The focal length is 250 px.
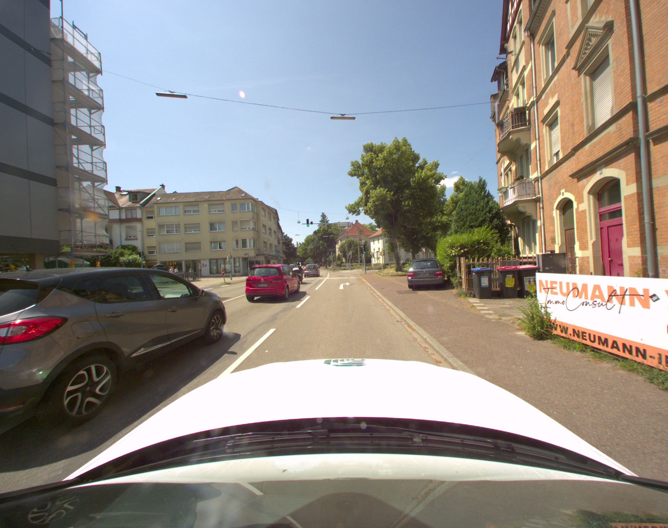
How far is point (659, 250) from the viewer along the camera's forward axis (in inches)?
217

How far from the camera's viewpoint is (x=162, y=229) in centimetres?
4108

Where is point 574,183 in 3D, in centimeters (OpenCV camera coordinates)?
(824, -271, 845)

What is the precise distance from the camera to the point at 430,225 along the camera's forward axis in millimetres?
29721

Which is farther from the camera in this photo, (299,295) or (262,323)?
(299,295)

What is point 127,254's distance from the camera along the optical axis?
3975 cm

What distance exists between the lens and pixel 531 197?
11.4 metres

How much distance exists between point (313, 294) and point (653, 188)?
456 inches

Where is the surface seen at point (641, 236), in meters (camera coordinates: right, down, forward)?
(7.27, -0.65, 5.79)

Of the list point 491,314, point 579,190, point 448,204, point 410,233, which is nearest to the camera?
point 491,314

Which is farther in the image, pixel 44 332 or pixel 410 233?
pixel 410 233

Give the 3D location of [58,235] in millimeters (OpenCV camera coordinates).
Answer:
(-12652, -1292, 12096)

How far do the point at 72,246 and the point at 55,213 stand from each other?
2.21m

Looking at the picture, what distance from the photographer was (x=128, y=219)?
43.6m

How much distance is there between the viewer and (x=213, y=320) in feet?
17.2

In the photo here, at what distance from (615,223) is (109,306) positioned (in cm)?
1121

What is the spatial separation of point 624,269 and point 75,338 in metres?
10.7

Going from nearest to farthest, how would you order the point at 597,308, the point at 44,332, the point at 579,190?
the point at 44,332, the point at 597,308, the point at 579,190

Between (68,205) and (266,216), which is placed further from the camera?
(266,216)

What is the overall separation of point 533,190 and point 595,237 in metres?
4.75

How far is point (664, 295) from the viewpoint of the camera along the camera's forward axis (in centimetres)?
269

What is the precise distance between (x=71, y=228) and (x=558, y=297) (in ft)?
63.6

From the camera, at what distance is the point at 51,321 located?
2441mm
